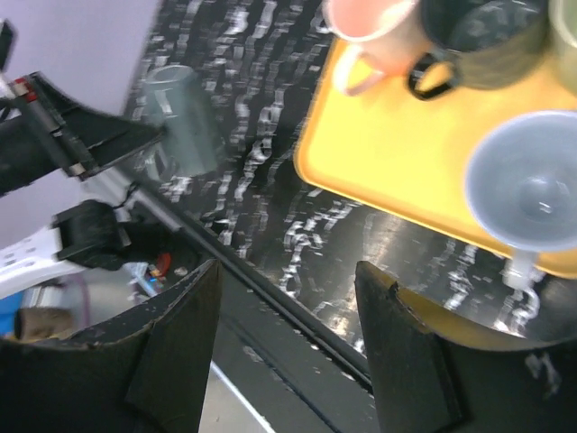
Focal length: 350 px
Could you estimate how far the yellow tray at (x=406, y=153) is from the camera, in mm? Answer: ~355 millimetres
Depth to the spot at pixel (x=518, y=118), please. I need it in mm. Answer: ~220 millimetres
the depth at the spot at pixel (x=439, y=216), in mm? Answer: ~331 millimetres
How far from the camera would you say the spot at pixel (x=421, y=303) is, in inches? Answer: ~3.7 inches
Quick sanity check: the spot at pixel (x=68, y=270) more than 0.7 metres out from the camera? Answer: nope
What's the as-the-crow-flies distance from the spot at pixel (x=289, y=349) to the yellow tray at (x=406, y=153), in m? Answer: ~0.256 metres
